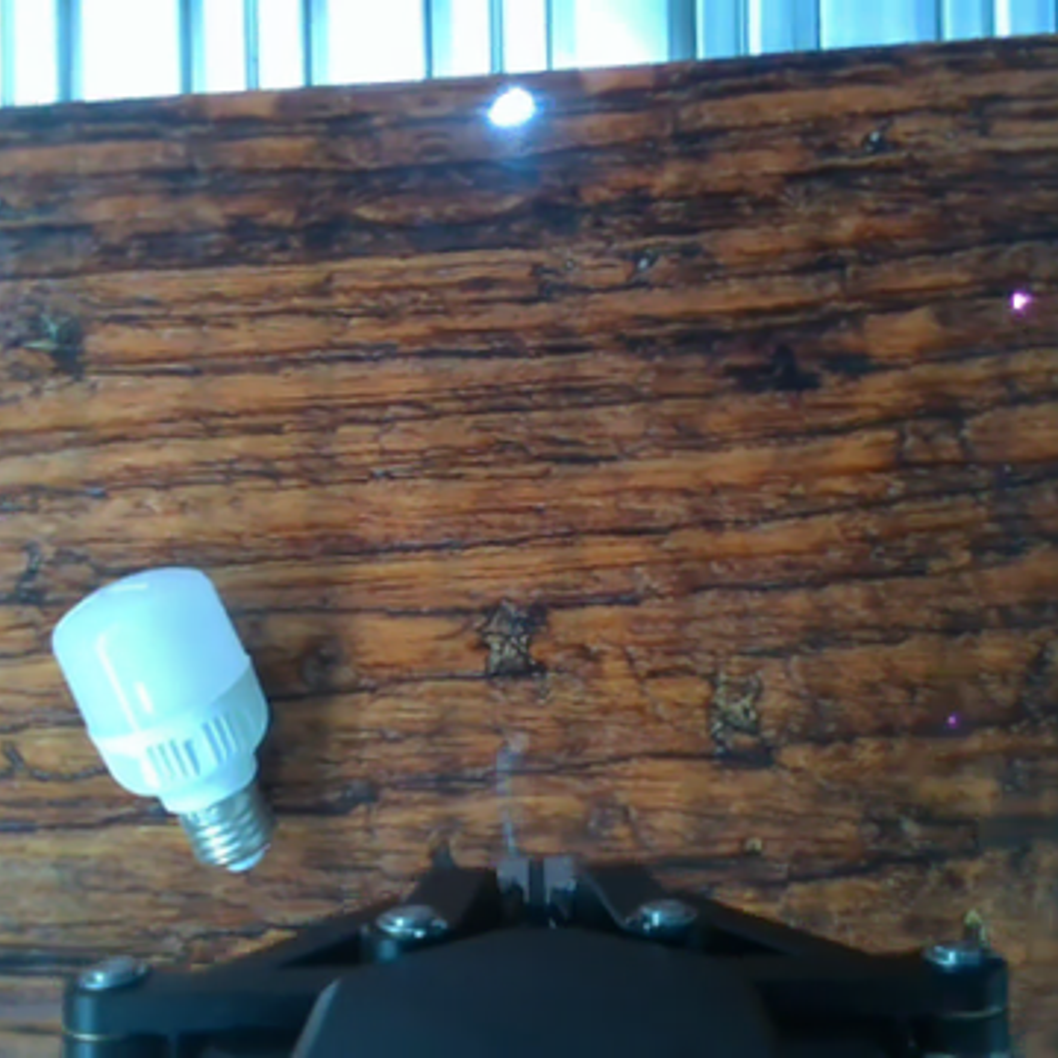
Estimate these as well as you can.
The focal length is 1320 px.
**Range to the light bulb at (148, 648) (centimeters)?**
38.0 centimeters.

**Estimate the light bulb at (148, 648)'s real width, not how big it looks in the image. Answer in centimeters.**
4.7 centimeters.

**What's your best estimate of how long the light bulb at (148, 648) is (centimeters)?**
9.6 centimeters.

